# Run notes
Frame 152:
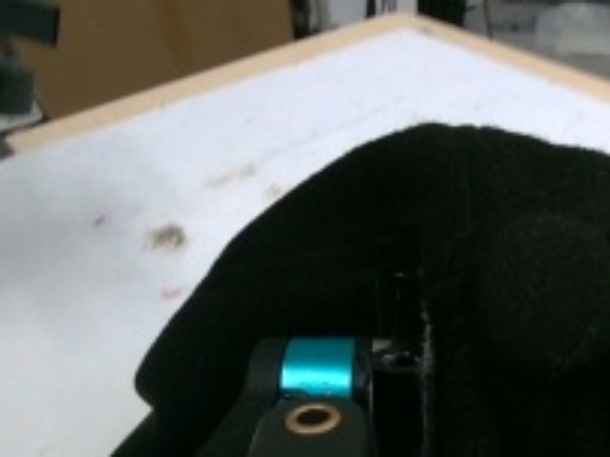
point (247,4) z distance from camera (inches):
76.3
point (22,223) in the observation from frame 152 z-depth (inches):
18.0
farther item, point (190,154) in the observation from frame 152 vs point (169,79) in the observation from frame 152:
point (169,79) in the observation from frame 152
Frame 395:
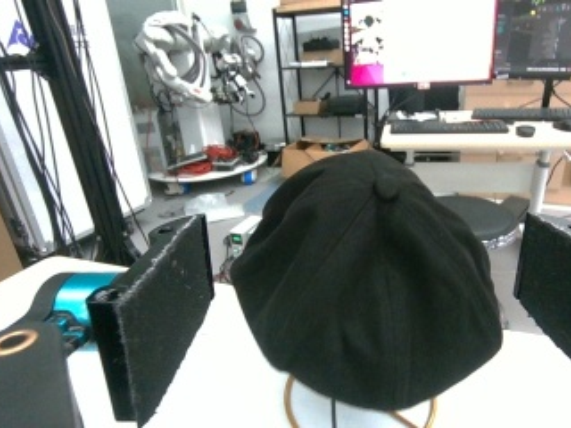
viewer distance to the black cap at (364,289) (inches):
10.0
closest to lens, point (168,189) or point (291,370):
point (291,370)
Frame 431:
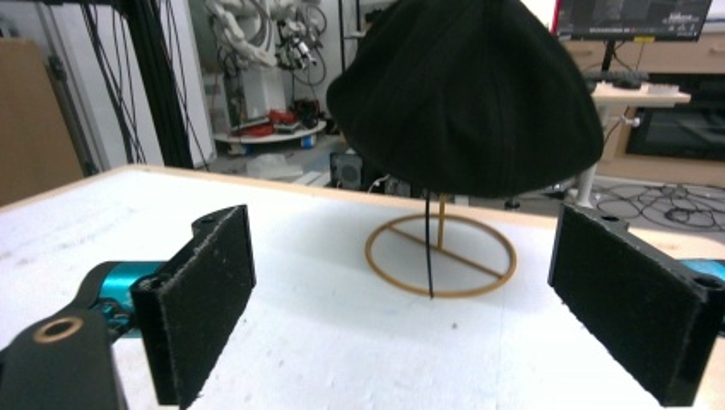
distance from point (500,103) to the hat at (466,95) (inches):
0.9
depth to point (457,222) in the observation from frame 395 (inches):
11.2
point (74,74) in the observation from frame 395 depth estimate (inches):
51.2
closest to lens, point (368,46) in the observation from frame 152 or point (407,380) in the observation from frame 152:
point (407,380) in the observation from frame 152
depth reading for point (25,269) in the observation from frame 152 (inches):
16.4
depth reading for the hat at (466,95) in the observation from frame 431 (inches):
9.7
